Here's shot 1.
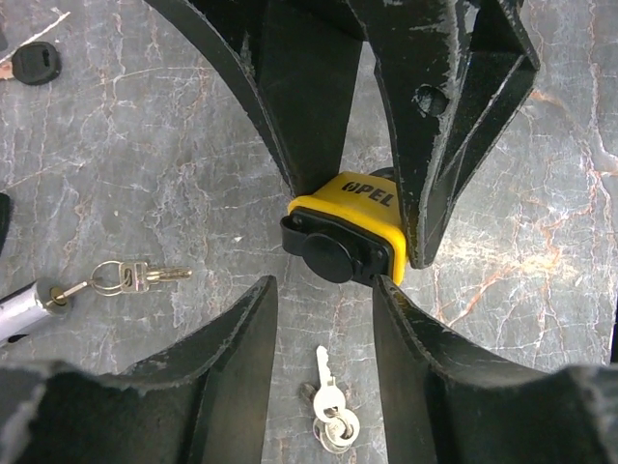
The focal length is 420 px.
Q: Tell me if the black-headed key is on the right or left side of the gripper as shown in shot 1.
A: left
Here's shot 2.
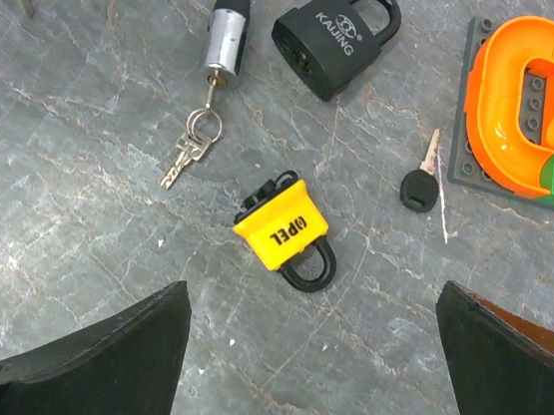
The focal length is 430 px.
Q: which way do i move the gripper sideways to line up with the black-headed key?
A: right
